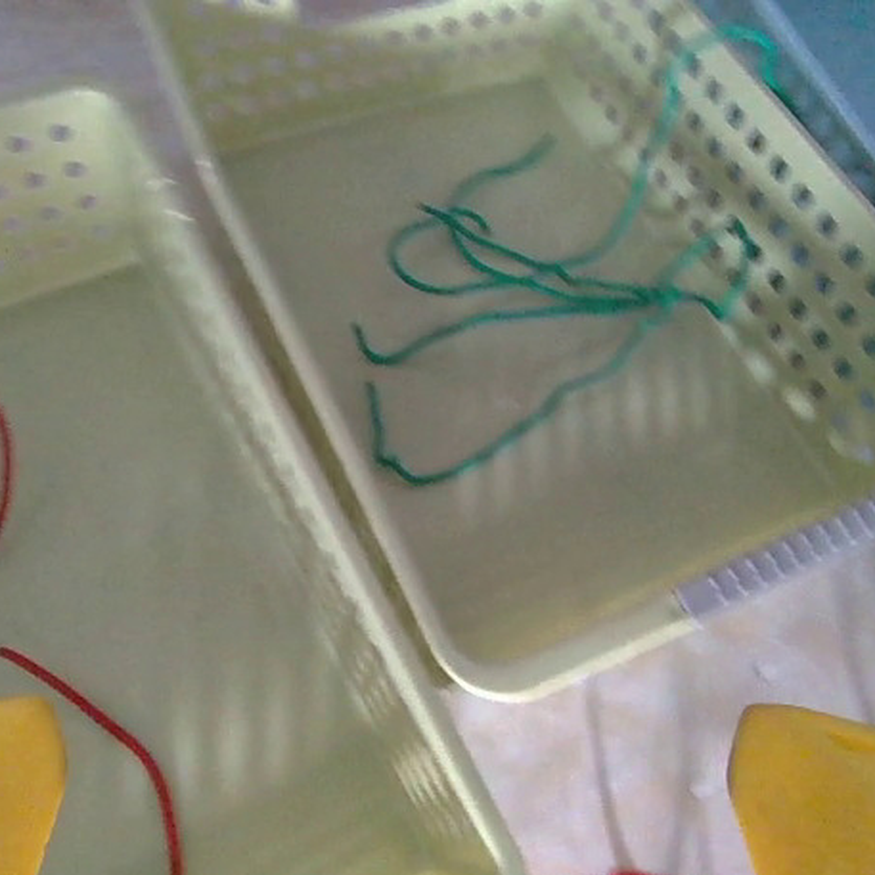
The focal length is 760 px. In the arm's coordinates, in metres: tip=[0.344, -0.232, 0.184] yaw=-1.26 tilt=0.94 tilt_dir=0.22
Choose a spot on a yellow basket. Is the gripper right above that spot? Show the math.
Yellow basket: at (847, 387)
Going straight down, the gripper lands at: (332, 808)
Offset right in the picture: about 0.190 m
Offset up in the picture: about 0.148 m
Picture right, in the arm's axes = (cos(yaw), sin(yaw)) = (cos(-1.26), sin(-1.26)) = (0.306, -0.952)
Picture up, in the arm's axes = (-sin(yaw), cos(yaw)) = (0.952, 0.306)
Move = offset right * picture right + offset up * picture up = 0.190 * (0.306, -0.952) + 0.148 * (0.952, 0.306) = (0.199, -0.136) m
Target = tip + move = (0.344, -0.232) + (0.199, -0.136) = (0.543, -0.368) m
Length of the move = sqrt(0.199^2 + (-0.136)^2) = 0.241 m
Lined up (within 0.02 m)? 0.241 >= 0.02, so no
